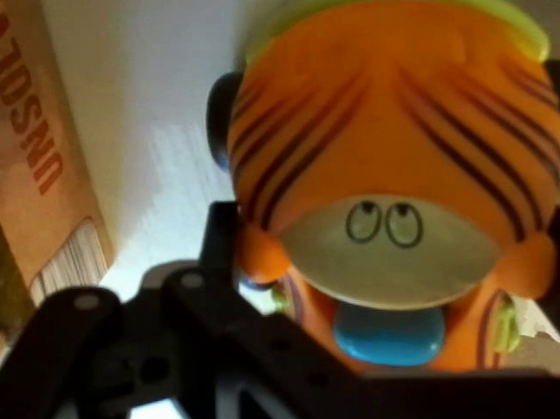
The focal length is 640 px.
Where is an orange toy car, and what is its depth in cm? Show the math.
Position in the image: (397, 122)
Opposite edges: (245, 68), (554, 262)
Apparent span = sqrt((554 - 245)**2 + (262 - 68)**2) = 365 px
True span ~ 8.2 cm
Distance = focal length * true span / apparent span = 640 * 8.2 / 365 = 14.4 cm
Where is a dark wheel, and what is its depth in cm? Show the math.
Position in the image: (224, 90)
Opposite edges: (214, 159), (227, 74)
Apparent span = sqrt((227 - 214)**2 + (159 - 74)**2) = 86 px
True span ~ 2.4 cm
Distance = focal length * true span / apparent span = 640 * 2.4 / 86 = 17.9 cm
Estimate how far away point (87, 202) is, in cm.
21.9
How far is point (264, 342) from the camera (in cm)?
9.4
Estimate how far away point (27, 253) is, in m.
0.186
